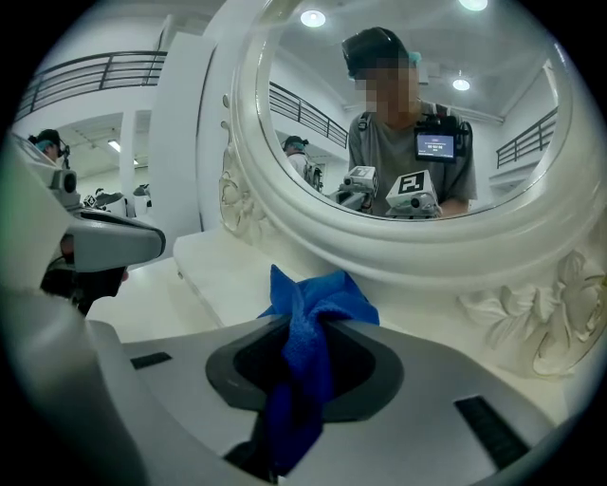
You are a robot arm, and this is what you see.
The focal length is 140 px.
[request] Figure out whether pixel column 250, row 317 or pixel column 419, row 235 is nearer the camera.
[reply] Pixel column 419, row 235
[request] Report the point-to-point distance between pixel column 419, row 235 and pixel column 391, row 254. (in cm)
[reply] 2.6 cm
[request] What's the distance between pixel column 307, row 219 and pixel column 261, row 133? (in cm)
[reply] 18.4 cm
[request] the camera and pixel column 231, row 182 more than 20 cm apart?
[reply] Yes
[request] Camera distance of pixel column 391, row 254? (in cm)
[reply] 10.4 cm
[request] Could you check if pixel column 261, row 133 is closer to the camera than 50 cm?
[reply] Yes
